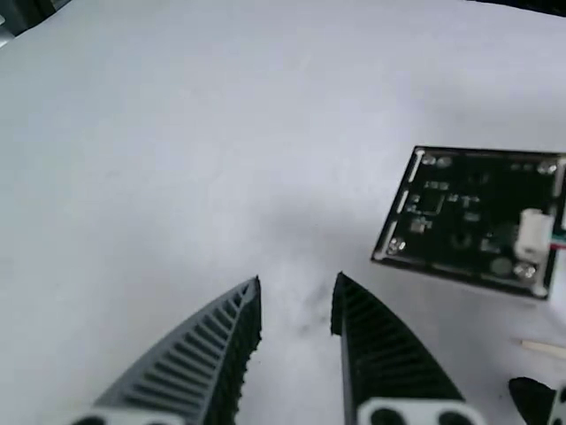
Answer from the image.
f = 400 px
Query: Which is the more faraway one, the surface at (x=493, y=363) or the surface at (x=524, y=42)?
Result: The surface at (x=524, y=42)
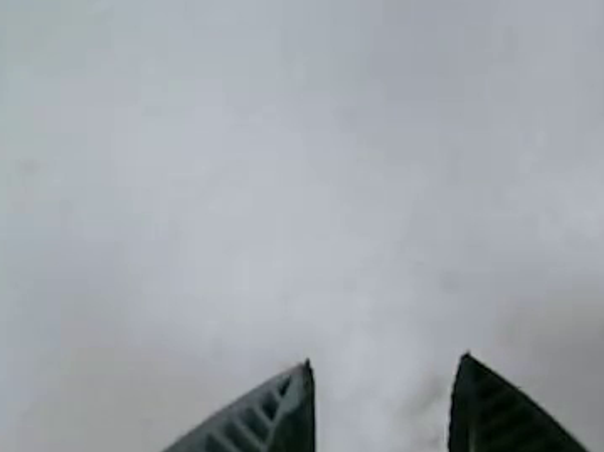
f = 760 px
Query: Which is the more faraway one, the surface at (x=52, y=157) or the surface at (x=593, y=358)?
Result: The surface at (x=52, y=157)
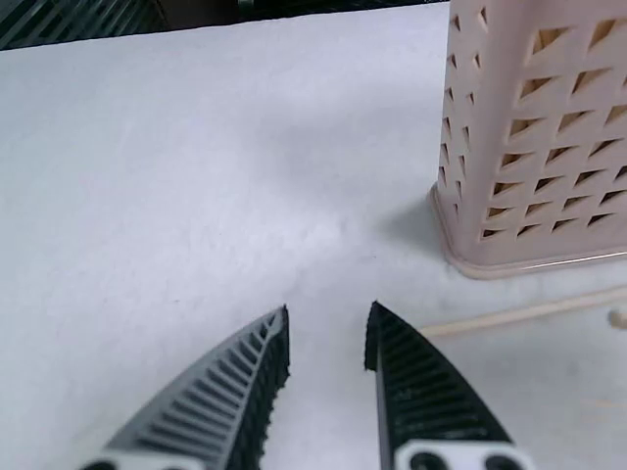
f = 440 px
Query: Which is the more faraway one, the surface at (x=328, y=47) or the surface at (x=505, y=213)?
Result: The surface at (x=328, y=47)
